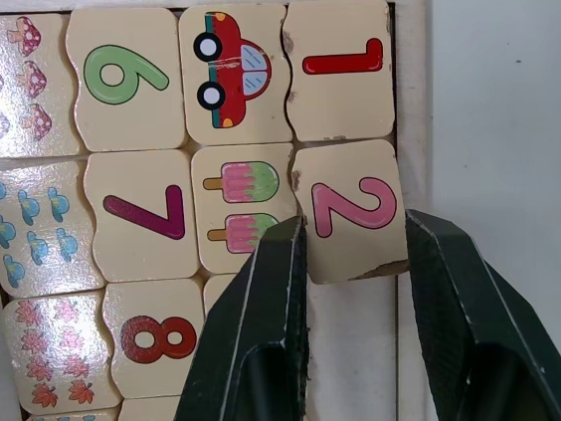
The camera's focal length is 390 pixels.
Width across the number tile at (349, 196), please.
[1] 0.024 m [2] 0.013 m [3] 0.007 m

[1]

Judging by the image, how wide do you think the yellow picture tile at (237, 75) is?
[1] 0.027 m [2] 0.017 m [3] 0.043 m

[1]

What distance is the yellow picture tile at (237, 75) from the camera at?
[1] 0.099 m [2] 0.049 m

[1]

